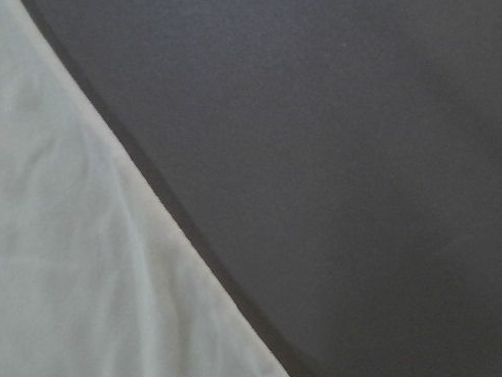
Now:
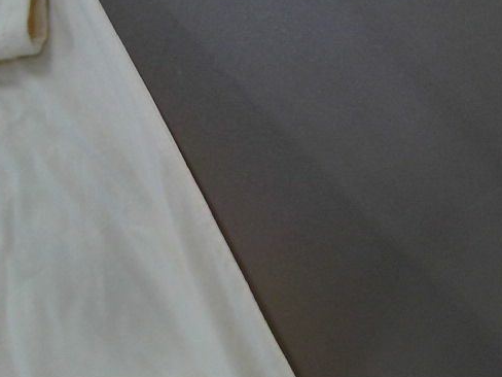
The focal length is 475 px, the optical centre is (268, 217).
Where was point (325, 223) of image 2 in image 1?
[255, 266]
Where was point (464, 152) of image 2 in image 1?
[426, 186]
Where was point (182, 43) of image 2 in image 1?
[89, 37]
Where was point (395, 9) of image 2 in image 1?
[347, 10]
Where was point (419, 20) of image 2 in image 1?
[375, 24]
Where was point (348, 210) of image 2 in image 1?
[283, 251]
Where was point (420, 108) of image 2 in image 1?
[374, 129]
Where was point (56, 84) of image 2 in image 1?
out of view
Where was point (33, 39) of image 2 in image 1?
out of view
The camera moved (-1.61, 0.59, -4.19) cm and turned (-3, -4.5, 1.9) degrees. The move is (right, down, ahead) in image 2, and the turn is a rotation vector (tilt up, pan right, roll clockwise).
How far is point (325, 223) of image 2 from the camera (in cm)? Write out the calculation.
Match in image 1: (255, 266)
Lens distortion: small
Corrected for the turn = (255, 266) rotated by (3, 4.5, -1.9) degrees = (294, 241)
Shift in x = 294 − 325 = -31 px
Pixels from centre = 294 − 268 = 26 px
Depth = (focal length × move right − pixels from centre × move ahead) / shift = (475 × (-1.61) − 26 × (-4.19)) / (-31) = (-764.75 − (-108.94)) / (-31) = -655.81 / (-31) = 21.2 cm
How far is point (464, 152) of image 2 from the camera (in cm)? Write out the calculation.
Match in image 1: (426, 186)
Lens distortion: small
Corrected for the turn = (426, 186) rotated by (3, 4.5, -1.9) degrees = (468, 154)
Shift in x = 468 − 464 = 4 px, too small to triangulate
Depth ≈ 19.7 cm
